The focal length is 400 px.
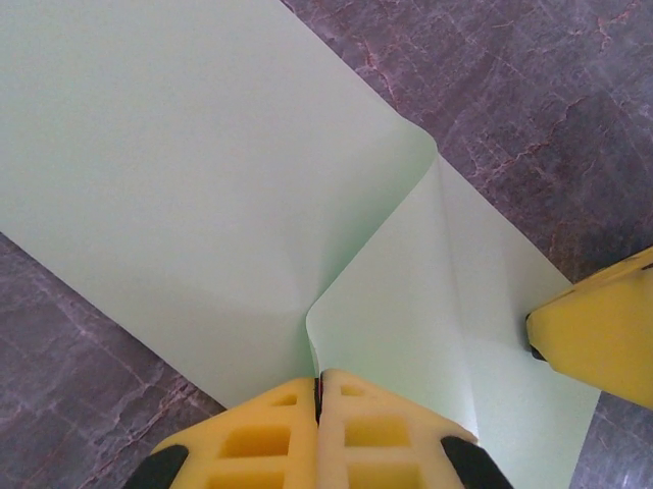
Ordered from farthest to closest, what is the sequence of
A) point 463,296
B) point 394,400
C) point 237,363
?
point 463,296 > point 237,363 > point 394,400

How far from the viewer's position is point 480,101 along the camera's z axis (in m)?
0.14

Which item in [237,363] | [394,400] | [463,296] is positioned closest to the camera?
[394,400]

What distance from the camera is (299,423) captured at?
69 millimetres

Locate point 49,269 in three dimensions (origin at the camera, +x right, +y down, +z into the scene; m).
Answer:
(-0.060, 0.005, 0.088)

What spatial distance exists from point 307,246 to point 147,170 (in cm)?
4.4

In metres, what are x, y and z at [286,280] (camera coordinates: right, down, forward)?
(-0.009, 0.009, 0.104)

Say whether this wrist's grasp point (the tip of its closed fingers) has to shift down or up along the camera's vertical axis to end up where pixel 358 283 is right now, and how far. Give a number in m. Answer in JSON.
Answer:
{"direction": "up", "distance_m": 0.024}

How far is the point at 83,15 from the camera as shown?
0.10 meters

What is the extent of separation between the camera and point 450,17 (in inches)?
5.41

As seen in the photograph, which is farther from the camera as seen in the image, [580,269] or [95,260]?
[580,269]

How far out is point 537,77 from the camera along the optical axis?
146 millimetres

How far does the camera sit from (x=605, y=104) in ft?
0.51

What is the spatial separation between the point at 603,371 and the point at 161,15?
0.485 feet

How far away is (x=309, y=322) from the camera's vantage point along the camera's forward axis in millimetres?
104

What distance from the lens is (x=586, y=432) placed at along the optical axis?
0.411 ft

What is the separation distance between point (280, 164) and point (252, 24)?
0.138 ft

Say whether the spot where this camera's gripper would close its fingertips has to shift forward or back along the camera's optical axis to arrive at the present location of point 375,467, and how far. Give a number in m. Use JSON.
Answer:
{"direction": "back", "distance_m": 0.035}

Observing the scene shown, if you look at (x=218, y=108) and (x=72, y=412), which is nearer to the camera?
(x=72, y=412)

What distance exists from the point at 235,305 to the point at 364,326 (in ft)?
0.12

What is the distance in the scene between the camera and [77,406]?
0.281ft

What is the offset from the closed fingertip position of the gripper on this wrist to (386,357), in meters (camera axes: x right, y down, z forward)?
(0.016, -0.005, 0.015)

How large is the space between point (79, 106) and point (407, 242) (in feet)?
0.30

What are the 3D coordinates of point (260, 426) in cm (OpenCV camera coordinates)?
(-1.1, 3.3, 7.3)

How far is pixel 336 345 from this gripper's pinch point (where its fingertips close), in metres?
0.01

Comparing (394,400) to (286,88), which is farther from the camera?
(286,88)

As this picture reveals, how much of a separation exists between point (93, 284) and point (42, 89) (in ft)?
0.16
